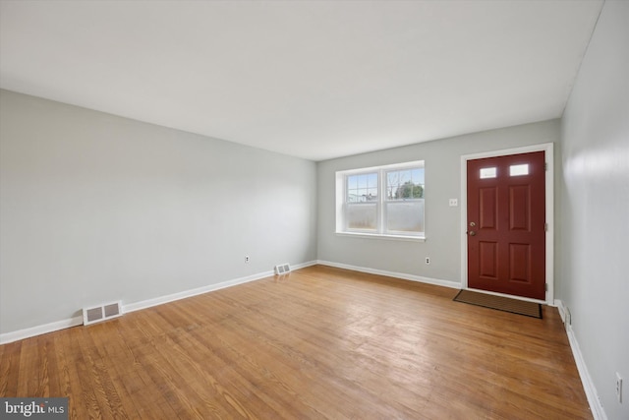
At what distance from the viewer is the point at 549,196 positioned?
3320 mm

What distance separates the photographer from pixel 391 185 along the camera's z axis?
5.07 metres

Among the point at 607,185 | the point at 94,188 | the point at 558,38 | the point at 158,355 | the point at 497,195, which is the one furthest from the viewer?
the point at 497,195

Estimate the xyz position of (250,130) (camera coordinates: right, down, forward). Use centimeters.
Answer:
(-98, -121, 379)

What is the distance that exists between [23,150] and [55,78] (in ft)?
3.00

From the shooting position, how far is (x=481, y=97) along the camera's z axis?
269cm

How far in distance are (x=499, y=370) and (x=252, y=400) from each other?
1943 millimetres

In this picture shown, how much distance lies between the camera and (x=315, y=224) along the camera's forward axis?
6.12 meters

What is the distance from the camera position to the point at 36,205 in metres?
2.66

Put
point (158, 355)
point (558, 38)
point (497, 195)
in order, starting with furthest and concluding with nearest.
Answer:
point (497, 195) → point (158, 355) → point (558, 38)

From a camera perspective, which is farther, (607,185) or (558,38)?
(558,38)

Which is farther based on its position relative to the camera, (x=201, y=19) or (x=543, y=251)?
(x=543, y=251)

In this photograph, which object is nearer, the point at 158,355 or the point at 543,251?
the point at 158,355

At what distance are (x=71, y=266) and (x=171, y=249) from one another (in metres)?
1.06

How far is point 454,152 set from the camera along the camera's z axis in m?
4.09

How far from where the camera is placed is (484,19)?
1589 millimetres

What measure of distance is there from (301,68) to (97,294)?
3500 millimetres

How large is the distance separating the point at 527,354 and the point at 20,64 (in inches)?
198

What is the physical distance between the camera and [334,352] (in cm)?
229

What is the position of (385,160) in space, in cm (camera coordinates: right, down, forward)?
(141, -97, 493)

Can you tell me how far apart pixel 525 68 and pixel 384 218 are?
3.33 m

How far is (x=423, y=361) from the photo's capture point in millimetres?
2139

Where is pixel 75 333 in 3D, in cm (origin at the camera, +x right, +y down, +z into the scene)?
(-258, 133, 268)
